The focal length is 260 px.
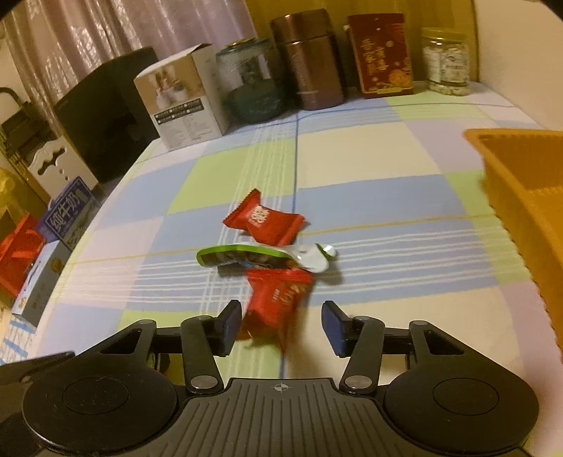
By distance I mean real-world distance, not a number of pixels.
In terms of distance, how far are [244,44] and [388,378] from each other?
0.506 metres

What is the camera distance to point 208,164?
0.404 metres

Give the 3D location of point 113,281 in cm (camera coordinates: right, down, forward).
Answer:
(-20.5, 4.7, 27.7)

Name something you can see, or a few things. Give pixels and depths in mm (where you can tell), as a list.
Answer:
- orange basket [520, 196]
- green-edged wrapper [246, 254]: 213 mm
- red snack packet [277, 299]: 178 mm

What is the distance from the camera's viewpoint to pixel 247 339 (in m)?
0.188

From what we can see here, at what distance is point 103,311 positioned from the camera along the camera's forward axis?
248 millimetres

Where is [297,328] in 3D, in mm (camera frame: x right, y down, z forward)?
(13, 61, 184)

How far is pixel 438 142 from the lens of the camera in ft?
0.936

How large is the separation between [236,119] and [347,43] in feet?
0.910

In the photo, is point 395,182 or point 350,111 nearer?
point 395,182

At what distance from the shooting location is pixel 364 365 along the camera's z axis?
6.4 centimetres

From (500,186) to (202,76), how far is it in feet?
1.527

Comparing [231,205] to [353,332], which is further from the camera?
[231,205]

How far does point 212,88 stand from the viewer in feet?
1.370

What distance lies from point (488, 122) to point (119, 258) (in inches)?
23.28

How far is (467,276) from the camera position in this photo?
166mm

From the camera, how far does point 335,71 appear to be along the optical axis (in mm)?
398

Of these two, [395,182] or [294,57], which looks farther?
[294,57]
